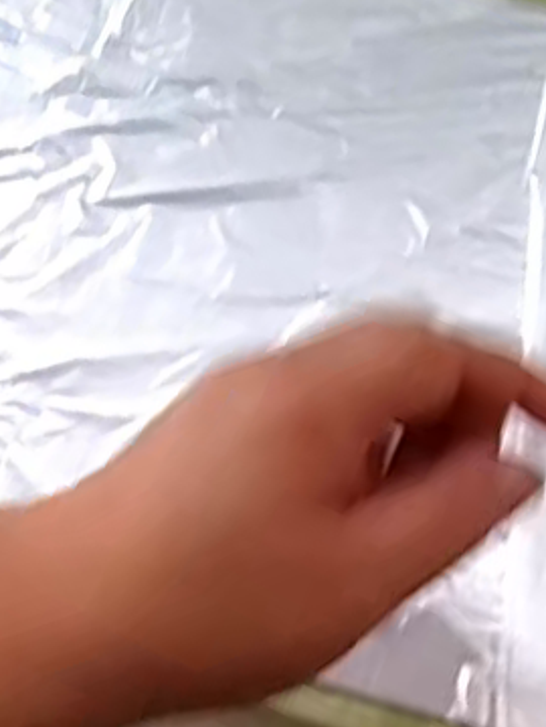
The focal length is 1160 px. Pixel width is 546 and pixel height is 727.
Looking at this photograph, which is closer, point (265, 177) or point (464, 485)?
point (464, 485)

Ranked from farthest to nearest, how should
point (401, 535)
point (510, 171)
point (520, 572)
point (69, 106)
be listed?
point (69, 106) → point (510, 171) → point (520, 572) → point (401, 535)

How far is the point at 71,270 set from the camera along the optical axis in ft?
1.536

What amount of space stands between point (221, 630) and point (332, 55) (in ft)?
1.022

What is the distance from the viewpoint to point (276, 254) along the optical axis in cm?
45.9

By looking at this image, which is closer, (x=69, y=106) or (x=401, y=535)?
(x=401, y=535)

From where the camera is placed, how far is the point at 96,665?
0.262m

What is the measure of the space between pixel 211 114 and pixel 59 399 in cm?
14.0

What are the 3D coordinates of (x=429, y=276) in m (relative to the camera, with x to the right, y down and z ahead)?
(0.060, -0.033, 0.441)

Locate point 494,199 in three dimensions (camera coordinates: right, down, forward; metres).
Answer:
(0.088, -0.065, 0.452)

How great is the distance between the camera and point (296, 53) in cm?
50.8

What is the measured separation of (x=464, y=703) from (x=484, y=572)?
0.129 feet

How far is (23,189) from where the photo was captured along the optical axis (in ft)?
1.609

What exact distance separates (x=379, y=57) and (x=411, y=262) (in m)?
0.113

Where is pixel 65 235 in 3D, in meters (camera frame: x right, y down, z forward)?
(-0.083, -0.052, 0.477)

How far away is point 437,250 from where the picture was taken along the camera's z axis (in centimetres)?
44.6

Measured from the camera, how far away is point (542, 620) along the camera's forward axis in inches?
14.33

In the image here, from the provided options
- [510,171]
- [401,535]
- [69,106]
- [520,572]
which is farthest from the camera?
[69,106]

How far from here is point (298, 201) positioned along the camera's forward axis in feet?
1.533

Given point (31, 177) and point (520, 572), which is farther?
point (31, 177)

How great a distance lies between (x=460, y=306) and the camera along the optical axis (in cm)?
43.3

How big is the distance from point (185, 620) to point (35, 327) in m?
0.219

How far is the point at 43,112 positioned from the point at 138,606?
1.008 feet
